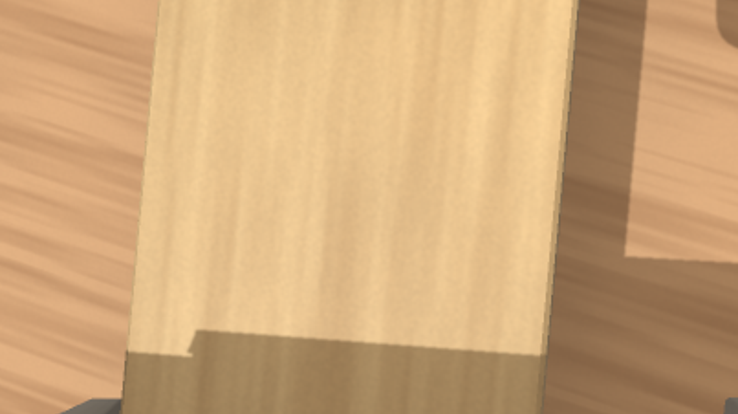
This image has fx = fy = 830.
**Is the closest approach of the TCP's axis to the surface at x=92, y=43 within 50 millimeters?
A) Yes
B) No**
B

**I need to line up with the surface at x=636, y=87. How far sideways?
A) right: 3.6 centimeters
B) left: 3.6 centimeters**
A

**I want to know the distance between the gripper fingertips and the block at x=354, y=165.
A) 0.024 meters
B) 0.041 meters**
B

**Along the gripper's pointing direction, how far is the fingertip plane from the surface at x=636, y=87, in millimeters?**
29 millimeters

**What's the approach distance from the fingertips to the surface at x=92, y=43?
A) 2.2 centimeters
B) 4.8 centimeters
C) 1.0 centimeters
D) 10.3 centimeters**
B

